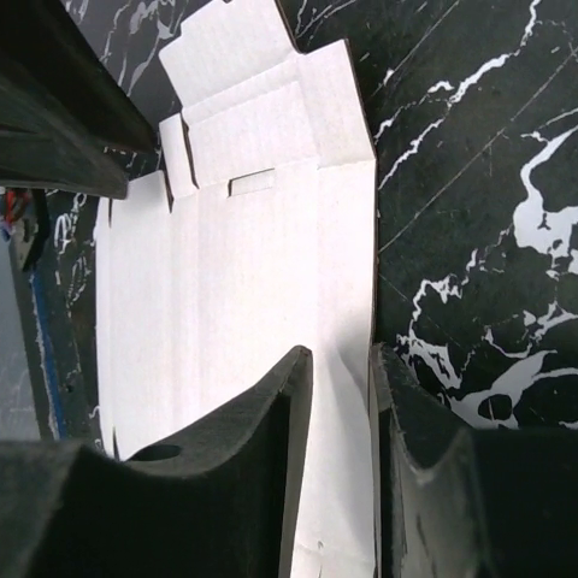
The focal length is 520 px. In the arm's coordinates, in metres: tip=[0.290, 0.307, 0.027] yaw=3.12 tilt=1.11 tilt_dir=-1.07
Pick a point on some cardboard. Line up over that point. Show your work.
Cardboard: pixel (235, 277)
Where the gripper would land: (362, 353)
Gap right in the picture ≈ -0.067 m
Gap up in the picture ≈ 0.026 m
Picture right, in the arm's axes = (cos(yaw), sin(yaw)) = (cos(3.12), sin(3.12)) = (-1.000, 0.022)
Picture up, in the arm's axes = (-sin(yaw), cos(yaw)) = (-0.022, -1.000)
Move = gap right × picture right + gap up × picture up = -0.067 × (-1.000, 0.022) + 0.026 × (-0.022, -1.000) = (0.066, -0.027) m
New position = tip + move = (0.290, 0.307) + (0.066, -0.027) = (0.356, 0.280) m
Distance to move = √(0.066² + (-0.027)²) = 0.071 m
Already lined up (within 0.02 m)? 0.071 ≥ 0.02, so no
